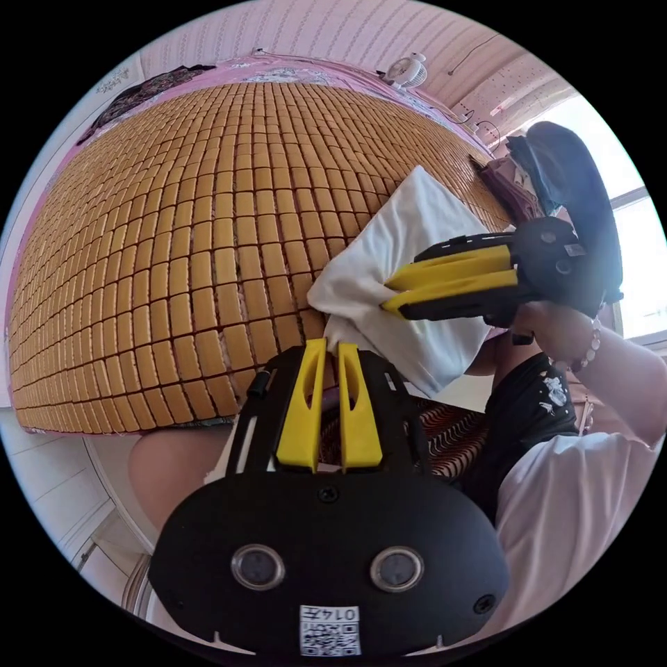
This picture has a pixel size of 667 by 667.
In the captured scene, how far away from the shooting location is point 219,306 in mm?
171

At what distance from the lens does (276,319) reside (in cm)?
19.0

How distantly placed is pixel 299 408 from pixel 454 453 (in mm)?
366

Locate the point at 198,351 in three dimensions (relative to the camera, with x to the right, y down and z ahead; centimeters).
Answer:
(-13.1, 1.0, 16.1)

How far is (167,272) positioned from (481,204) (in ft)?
2.301

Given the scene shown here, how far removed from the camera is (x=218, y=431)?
0.177 meters

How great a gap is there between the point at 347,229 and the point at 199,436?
0.300 meters

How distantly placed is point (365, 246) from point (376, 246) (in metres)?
0.018

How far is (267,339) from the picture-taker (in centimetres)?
18.5

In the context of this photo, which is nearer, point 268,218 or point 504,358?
point 268,218

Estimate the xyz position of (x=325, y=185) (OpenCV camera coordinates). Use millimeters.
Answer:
(-13, -219, 225)

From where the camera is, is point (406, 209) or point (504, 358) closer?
point (406, 209)

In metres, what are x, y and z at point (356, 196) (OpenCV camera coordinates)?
(0.031, -0.208, 0.238)

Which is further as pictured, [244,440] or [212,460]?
[212,460]

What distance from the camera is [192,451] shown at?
16.0cm

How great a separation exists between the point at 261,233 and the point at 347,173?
17.8 cm

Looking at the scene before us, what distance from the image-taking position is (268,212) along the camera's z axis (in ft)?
0.649

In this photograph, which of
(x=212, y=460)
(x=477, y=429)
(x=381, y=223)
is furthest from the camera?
(x=477, y=429)

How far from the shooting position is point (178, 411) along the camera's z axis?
15.4 cm

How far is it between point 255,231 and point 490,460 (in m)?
0.503

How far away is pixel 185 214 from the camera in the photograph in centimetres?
16.2

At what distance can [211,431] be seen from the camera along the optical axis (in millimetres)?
174

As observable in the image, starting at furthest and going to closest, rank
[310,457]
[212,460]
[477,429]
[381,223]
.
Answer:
[477,429] > [381,223] > [212,460] > [310,457]
